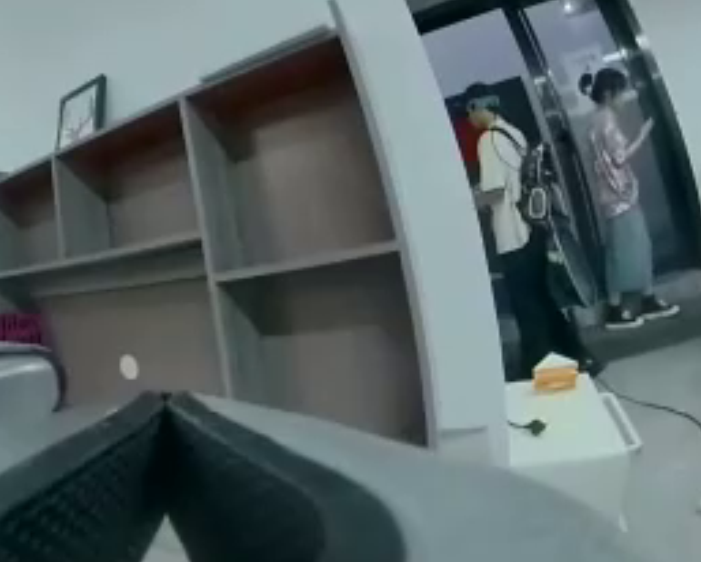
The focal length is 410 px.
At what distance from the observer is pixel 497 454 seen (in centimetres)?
62.9

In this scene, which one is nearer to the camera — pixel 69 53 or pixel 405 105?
pixel 405 105

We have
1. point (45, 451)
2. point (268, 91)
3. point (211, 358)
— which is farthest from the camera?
point (211, 358)

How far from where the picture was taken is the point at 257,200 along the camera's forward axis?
67.0 cm

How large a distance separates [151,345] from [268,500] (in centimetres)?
76.1

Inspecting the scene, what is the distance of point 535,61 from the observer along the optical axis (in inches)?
123.23

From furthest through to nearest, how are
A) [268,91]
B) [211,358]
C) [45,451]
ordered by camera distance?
1. [211,358]
2. [268,91]
3. [45,451]

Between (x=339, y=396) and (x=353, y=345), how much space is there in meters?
0.08

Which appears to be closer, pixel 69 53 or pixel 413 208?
pixel 413 208

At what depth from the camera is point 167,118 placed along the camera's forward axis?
59.4 cm

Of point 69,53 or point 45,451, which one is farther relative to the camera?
point 69,53

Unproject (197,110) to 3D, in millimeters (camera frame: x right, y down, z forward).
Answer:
(-223, -264, 572)

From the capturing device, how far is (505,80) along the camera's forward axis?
320.1cm

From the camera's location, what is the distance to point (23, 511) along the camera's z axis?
48 millimetres

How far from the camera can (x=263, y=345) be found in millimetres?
683

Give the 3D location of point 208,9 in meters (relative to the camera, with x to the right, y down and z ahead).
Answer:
(-0.235, -0.519, 0.650)

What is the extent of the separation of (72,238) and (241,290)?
1.129 feet

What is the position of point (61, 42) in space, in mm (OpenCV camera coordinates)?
(-680, -597, 730)

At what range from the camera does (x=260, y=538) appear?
7.7 cm

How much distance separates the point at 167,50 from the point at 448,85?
306.2cm

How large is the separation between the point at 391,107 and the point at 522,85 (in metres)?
3.14

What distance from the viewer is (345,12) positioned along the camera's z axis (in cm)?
61.0

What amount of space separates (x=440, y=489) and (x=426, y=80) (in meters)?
0.63
